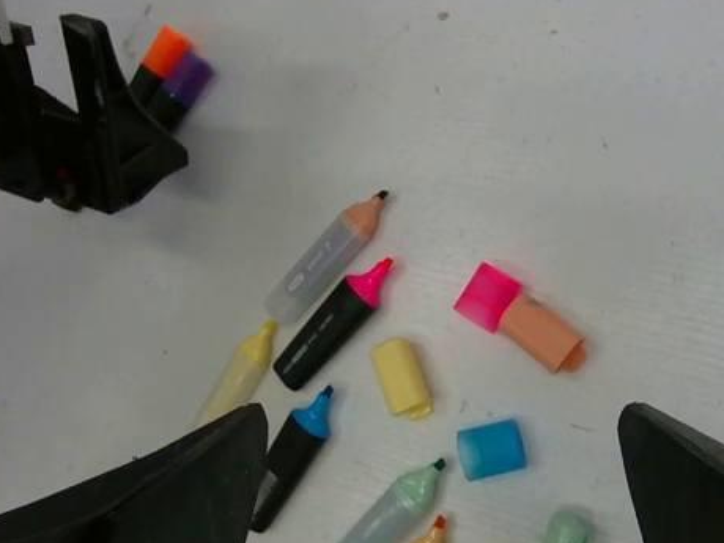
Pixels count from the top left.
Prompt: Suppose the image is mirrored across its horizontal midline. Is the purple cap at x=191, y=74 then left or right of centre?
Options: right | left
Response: left

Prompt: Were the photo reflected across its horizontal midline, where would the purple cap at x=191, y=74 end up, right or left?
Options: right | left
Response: left

